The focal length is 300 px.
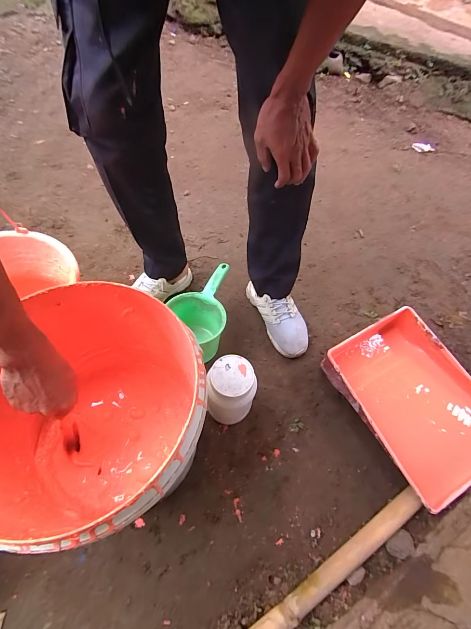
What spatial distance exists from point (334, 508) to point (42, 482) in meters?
0.541

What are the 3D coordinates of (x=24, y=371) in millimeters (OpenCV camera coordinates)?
(-248, 67, 355)

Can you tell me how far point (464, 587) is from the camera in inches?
18.96

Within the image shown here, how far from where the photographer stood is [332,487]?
63.4 cm

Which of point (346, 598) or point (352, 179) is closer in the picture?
point (346, 598)

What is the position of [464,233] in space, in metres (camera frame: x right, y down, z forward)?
(0.811, -0.286, 1.071)

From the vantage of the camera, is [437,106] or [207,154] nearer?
[207,154]

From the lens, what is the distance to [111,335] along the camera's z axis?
0.529 metres

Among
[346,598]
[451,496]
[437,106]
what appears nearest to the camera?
[346,598]

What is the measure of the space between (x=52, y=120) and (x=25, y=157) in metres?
0.399

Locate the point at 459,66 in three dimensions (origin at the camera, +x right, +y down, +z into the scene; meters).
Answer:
(1.196, -1.319, 1.609)

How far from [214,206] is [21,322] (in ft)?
2.775

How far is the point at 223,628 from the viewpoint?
20.30 inches

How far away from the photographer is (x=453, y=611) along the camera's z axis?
1.530 feet

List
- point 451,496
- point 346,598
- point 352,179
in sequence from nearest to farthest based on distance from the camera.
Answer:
point 346,598 → point 451,496 → point 352,179

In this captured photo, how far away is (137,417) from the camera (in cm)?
56.9

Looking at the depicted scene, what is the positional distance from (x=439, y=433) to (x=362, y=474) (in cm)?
19.5

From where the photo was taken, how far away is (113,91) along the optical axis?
428 mm

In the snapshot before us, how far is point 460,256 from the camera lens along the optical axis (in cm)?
102.4

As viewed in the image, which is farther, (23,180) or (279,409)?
(23,180)

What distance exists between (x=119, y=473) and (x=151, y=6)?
0.696 m

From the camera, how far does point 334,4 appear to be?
0.327 metres

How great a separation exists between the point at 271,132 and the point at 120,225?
2.266 feet
